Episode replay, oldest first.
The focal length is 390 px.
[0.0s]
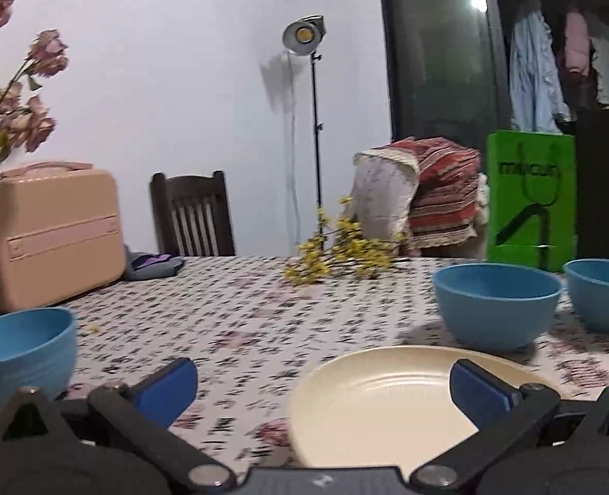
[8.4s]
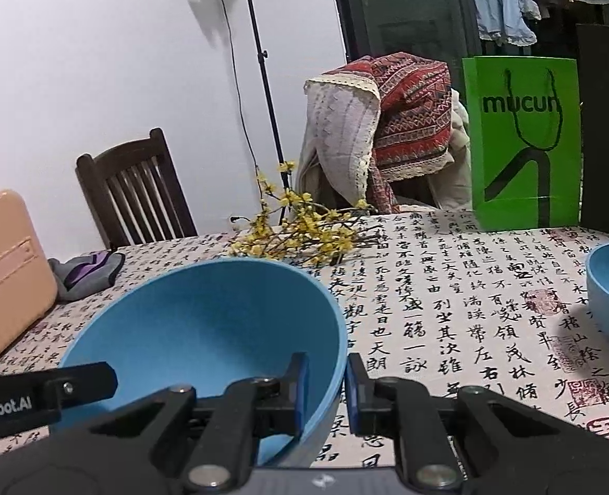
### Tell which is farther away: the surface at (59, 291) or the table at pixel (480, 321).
surface at (59, 291)

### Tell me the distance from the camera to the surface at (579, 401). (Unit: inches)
9.8

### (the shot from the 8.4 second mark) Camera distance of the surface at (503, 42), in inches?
82.5

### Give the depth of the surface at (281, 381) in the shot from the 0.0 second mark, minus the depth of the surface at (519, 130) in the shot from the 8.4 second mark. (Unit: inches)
-5.3

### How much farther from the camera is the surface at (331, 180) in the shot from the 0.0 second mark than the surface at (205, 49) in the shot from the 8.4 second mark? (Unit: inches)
18.3

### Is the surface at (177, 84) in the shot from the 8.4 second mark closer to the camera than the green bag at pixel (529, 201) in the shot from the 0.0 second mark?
no

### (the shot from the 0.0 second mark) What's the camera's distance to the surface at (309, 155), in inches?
80.6

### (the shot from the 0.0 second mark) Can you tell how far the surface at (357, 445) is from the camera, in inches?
9.0

